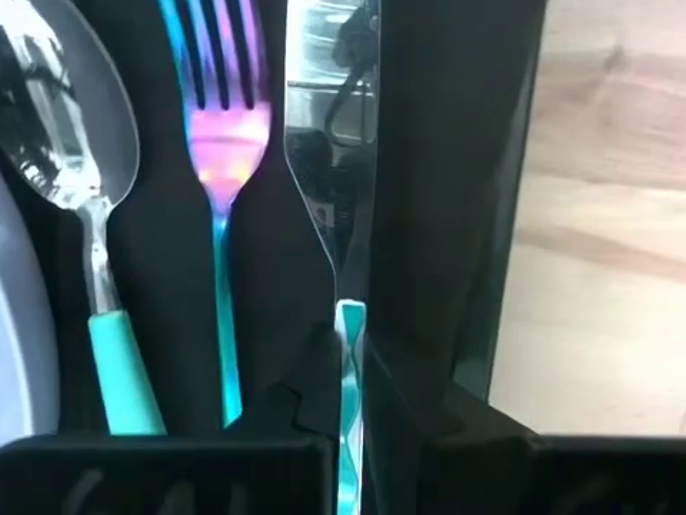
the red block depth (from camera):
red block not visible
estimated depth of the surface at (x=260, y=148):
12.3 centimeters
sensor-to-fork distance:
12.1 centimeters
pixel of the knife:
(x=330, y=158)
